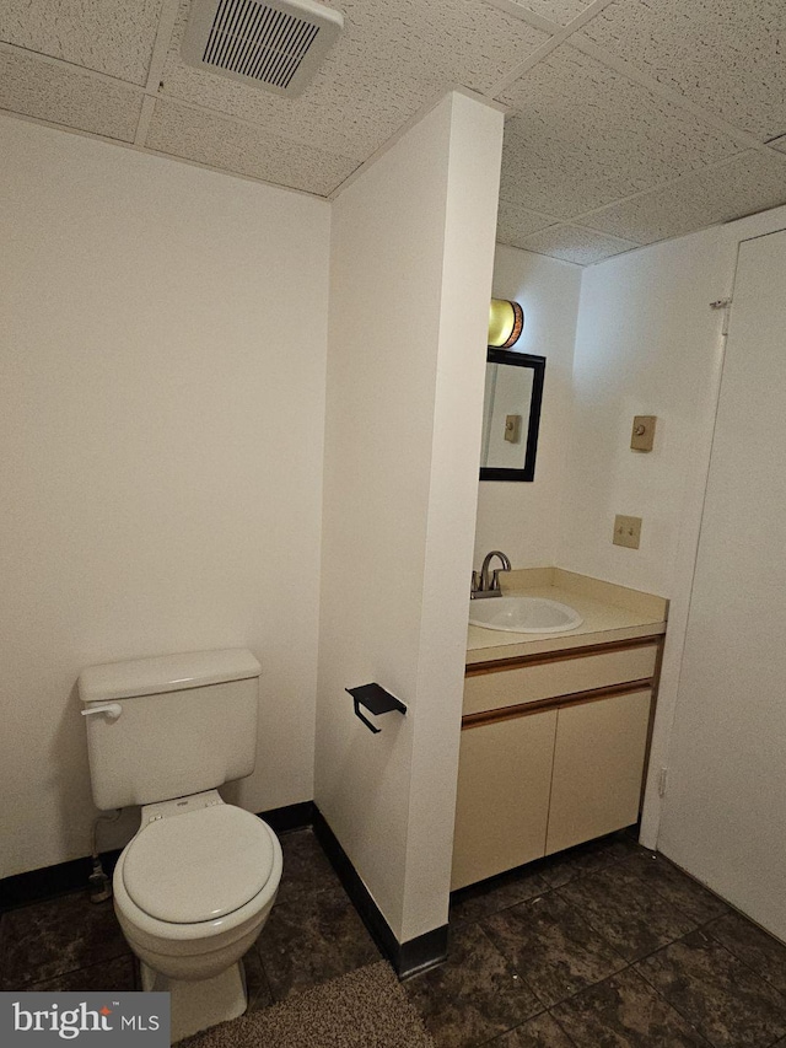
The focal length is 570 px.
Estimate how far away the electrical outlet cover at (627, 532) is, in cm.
227.0
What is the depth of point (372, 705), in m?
1.619
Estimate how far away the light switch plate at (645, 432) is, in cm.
218.6
